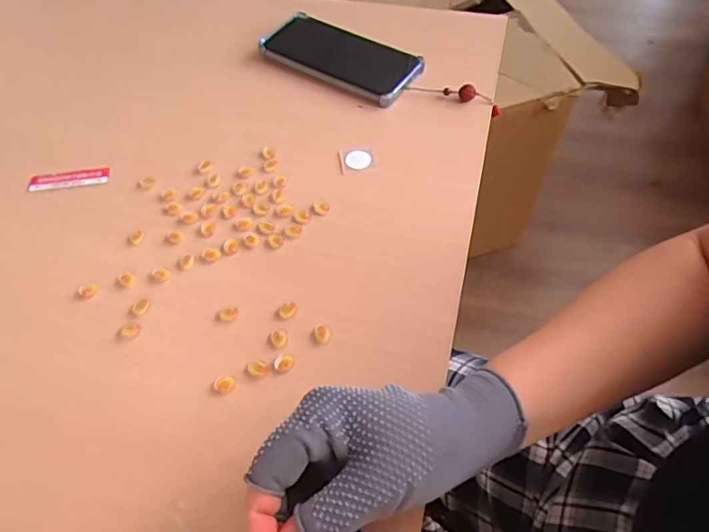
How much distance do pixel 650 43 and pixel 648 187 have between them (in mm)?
753

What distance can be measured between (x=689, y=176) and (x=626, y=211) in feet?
0.57

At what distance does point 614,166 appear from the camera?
135.3 centimetres

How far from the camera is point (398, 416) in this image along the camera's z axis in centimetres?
25.8

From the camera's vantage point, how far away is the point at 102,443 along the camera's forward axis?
0.34m

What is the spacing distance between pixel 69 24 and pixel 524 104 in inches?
27.62

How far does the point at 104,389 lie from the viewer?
0.36 meters

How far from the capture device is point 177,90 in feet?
1.83

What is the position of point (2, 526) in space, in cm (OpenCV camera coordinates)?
(-20.9, 15.5, 31.4)

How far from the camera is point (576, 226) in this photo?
133.3 centimetres

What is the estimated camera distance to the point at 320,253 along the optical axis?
0.42 meters

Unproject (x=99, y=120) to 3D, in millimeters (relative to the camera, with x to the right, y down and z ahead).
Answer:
(-254, -145, 525)

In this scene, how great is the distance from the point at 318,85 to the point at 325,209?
0.548 ft

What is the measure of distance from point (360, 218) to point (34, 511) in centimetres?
30.1

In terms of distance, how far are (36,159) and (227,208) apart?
0.668ft

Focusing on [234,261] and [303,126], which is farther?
[303,126]

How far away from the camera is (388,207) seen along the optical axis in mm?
450

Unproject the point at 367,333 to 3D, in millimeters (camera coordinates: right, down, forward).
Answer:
(9, 48, 380)

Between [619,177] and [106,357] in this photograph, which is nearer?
[106,357]

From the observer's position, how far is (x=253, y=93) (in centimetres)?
54.7

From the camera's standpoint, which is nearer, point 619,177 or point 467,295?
point 467,295

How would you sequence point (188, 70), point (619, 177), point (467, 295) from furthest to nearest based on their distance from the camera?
point (619, 177) > point (467, 295) > point (188, 70)

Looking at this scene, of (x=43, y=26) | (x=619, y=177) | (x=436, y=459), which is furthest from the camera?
(x=619, y=177)
